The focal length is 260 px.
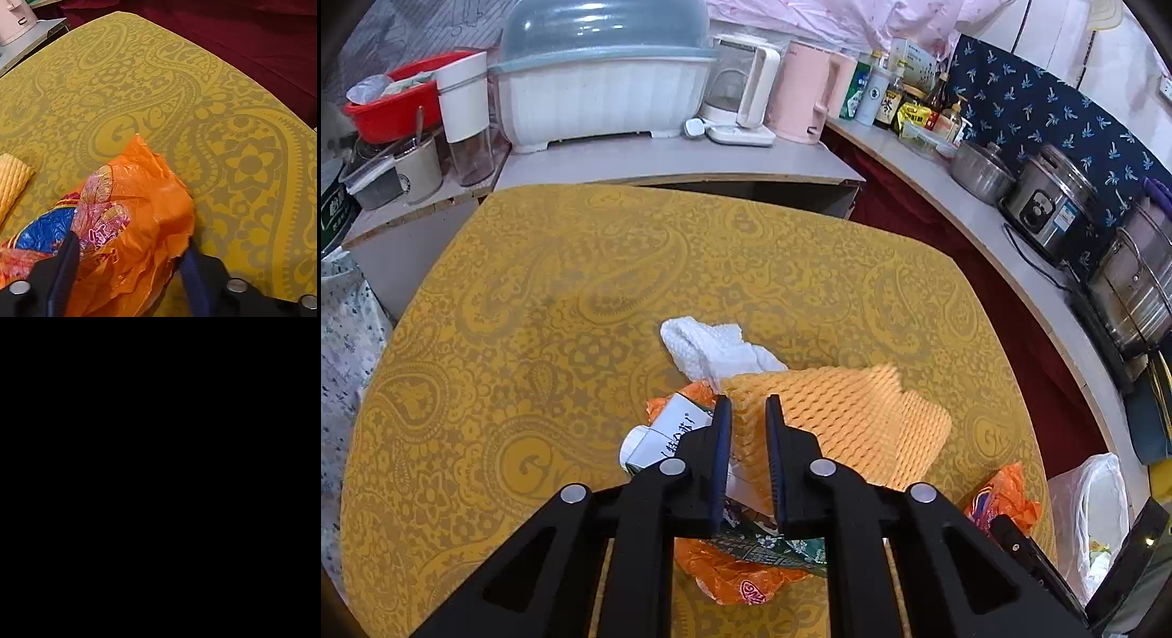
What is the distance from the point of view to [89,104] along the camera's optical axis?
0.748 feet

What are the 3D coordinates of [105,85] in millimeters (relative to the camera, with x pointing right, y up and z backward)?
(-49, 70, -238)

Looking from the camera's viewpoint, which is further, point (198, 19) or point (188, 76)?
point (198, 19)

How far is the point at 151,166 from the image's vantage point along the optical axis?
0.440ft

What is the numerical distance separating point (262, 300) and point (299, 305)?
13mm

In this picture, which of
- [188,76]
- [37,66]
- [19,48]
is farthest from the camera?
[19,48]

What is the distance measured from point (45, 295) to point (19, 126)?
22.5cm

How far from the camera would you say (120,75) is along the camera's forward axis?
0.243 meters

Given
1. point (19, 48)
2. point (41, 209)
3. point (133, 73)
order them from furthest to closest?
point (19, 48)
point (133, 73)
point (41, 209)

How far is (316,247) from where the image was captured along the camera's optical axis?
0.104m

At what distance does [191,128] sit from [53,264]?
12.4 cm

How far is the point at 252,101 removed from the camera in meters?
0.173

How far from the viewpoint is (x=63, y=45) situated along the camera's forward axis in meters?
0.351

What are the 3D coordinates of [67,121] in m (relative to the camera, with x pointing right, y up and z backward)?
(-0.081, 0.034, -0.222)

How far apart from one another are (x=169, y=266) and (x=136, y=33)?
278mm

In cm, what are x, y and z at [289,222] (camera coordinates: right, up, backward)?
(6.7, -3.1, -11.6)

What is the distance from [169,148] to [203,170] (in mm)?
29

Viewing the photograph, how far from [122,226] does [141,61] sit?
0.618 ft

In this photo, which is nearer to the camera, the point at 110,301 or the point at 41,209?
the point at 110,301

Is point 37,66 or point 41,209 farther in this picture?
point 37,66

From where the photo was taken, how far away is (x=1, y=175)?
0.569ft

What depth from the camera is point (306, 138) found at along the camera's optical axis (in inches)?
5.59

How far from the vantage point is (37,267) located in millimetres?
81
